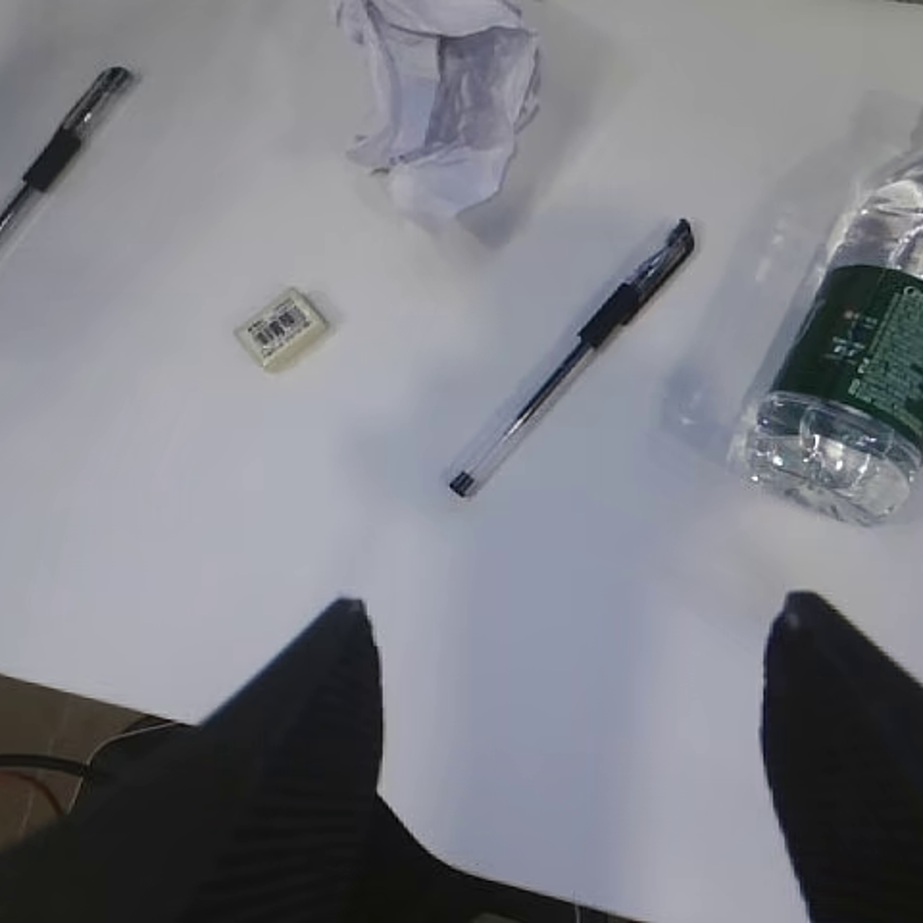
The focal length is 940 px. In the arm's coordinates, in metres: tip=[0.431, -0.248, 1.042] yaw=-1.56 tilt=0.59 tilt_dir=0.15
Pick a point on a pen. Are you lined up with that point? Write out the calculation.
Pen: at (620, 308)
Where the gripper would land: (616, 586)
Offset right in the image ≈ 0.003 m
Offset up in the image ≈ 0.114 m
Image right, in the arm's axes = (cos(yaw), sin(yaw)) = (cos(-1.56), sin(-1.56)) = (0.011, -1.000)
Image up, in the arm's axes = (-sin(yaw), cos(yaw)) = (1.000, 0.011)
Move = offset right × image right + offset up × image up = 0.003 × (0.011, -1.000) + 0.114 × (1.000, 0.011) = (0.114, -0.002) m
Goal = tip + move = (0.431, -0.248) + (0.114, -0.002) = (0.545, -0.250) m
Distance to move = √(0.114² + (-0.002)²) = 0.114 m
Lined up (within 0.02 m)? 0.114 ≥ 0.02, so no
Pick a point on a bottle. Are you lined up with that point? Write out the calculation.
Bottle: at (837, 441)
Where the gripper would land: (616, 586)
Offset right in the image ≈ 0.079 m
Offset up in the image ≈ 0.049 m
Image right, in the arm's axes = (cos(yaw), sin(yaw)) = (cos(-1.56), sin(-1.56)) = (0.011, -1.000)
Image up, in the arm's axes = (-sin(yaw), cos(yaw)) = (1.000, 0.011)
Move = offset right × image right + offset up × image up = 0.079 × (0.011, -1.000) + 0.049 × (1.000, 0.011) = (0.050, -0.078) m
Goal = tip + move = (0.431, -0.248) + (0.050, -0.078) = (0.481, -0.326) m
Distance to move = √(0.050² + (-0.078)²) = 0.093 m
Lined up (within 0.02 m)? 0.093 ≥ 0.02, so no
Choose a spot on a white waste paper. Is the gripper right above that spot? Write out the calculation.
White waste paper: at (449, 62)
Where the gripper would land: (616, 586)
Offset right in the image ≈ -0.066 m
Offset up in the image ≈ 0.219 m
Image right, in the arm's axes = (cos(yaw), sin(yaw)) = (cos(-1.56), sin(-1.56)) = (0.011, -1.000)
Image up, in the arm's axes = (-sin(yaw), cos(yaw)) = (1.000, 0.011)
Move = offset right × image right + offset up × image up = -0.066 × (0.011, -1.000) + 0.219 × (1.000, 0.011) = (0.218, 0.068) m
Goal = tip + move = (0.431, -0.248) + (0.218, 0.068) = (0.649, -0.180) m
Distance to move = √(0.218² + 0.068²) = 0.228 m
Lined up (within 0.02 m)? 0.228 ≥ 0.02, so no
